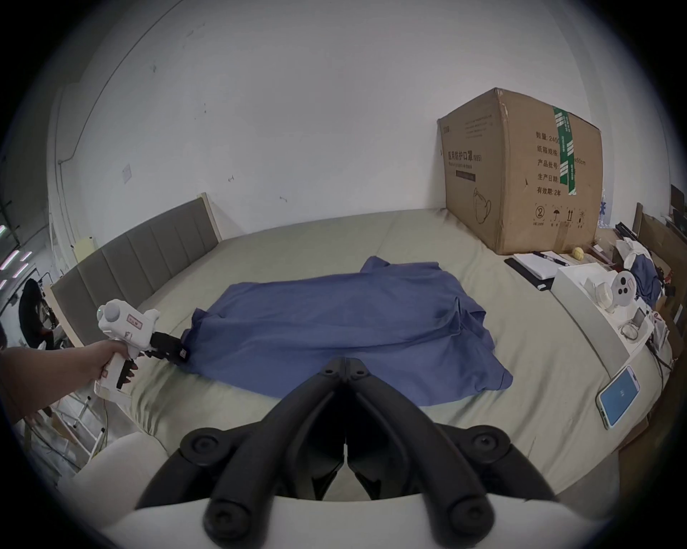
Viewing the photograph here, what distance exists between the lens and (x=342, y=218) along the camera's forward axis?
109.4cm

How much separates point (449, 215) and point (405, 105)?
0.618m

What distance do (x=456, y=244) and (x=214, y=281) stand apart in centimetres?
87.8

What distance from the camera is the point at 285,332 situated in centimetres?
36.5

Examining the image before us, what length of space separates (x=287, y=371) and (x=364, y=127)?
110.2 centimetres

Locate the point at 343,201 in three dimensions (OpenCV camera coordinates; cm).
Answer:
(0.3, -41.6, 110.2)

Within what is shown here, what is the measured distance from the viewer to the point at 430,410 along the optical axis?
0.211 metres

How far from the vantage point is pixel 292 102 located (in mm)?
826

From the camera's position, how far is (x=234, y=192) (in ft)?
3.745

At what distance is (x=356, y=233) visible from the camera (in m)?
0.825

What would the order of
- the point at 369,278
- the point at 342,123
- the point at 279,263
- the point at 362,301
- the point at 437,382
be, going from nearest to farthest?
the point at 437,382, the point at 362,301, the point at 369,278, the point at 279,263, the point at 342,123

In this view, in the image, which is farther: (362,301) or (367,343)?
(362,301)

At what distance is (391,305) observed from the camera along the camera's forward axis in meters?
0.395

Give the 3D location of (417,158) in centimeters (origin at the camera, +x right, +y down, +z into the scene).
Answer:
(39.4, -61.5, 91.7)

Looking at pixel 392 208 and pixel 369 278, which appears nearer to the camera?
pixel 369 278

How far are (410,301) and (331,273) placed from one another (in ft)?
0.807

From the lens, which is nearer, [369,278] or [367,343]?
[367,343]

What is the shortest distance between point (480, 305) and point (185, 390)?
61.0cm

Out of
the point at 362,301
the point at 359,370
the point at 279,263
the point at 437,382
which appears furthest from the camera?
the point at 279,263

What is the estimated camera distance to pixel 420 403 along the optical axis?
220 millimetres

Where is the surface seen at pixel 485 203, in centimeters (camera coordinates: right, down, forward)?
(47.5, -23.7, 54.6)

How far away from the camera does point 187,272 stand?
868 millimetres

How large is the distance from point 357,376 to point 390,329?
0.880 feet
